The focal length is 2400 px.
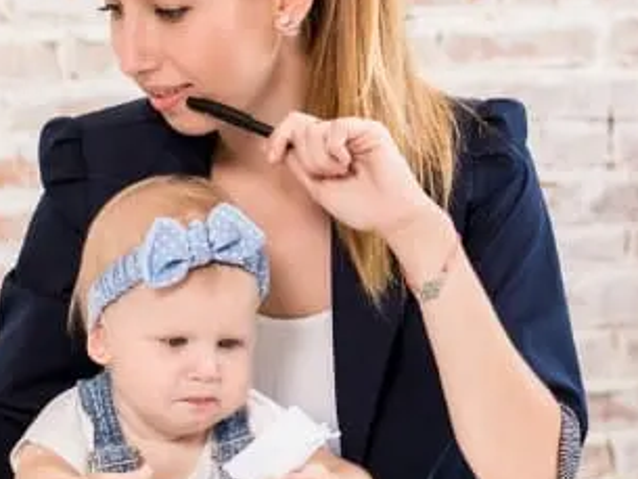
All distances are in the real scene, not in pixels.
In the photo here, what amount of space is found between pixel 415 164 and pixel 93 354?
1.28 ft

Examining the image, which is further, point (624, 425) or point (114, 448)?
point (624, 425)

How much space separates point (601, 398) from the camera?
3.79 meters

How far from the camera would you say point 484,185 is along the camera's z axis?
2246 mm

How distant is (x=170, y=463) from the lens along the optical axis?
6.52 feet

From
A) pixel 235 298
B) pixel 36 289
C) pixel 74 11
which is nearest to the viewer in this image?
pixel 235 298

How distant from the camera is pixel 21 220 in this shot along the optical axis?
353 centimetres

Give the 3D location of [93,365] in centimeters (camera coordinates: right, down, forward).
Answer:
(-22, 12, 228)

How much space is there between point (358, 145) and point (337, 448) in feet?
1.05

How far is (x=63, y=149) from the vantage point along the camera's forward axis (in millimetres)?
2325

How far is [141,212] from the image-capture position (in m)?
2.07

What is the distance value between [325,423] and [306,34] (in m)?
0.37

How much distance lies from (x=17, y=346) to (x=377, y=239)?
37 centimetres

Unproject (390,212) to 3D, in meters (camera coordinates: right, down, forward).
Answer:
(0.06, -0.02, 2.02)

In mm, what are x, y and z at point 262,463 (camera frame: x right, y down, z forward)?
(-46, 182, 1949)

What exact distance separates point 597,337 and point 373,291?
5.34ft

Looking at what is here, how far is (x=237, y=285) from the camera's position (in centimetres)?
195

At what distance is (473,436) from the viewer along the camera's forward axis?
2.01m

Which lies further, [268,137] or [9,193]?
[9,193]

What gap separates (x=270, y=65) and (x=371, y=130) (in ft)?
0.80

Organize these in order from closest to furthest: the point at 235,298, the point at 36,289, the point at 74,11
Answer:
1. the point at 235,298
2. the point at 36,289
3. the point at 74,11

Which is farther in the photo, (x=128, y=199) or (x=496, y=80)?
(x=496, y=80)

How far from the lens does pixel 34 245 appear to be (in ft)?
7.63
